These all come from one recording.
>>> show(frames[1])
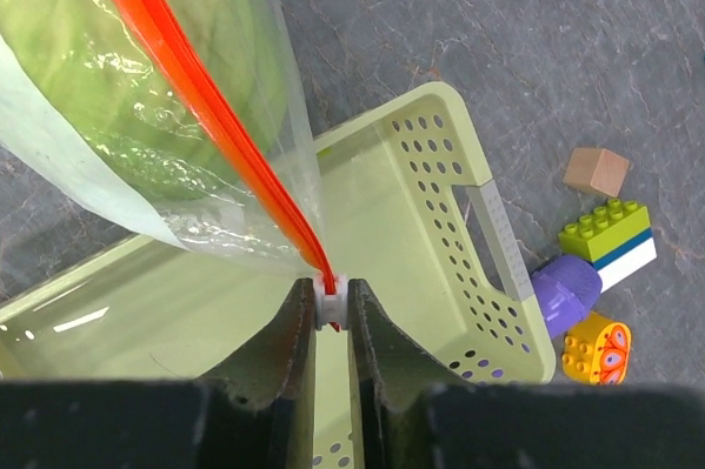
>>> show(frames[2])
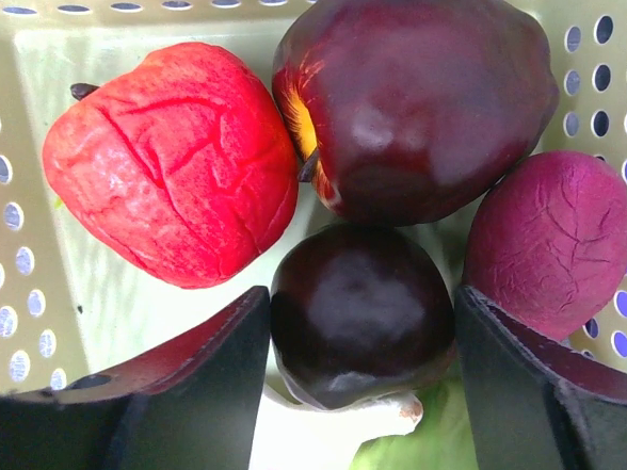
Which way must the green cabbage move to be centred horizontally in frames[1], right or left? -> Right
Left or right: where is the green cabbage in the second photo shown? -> Right
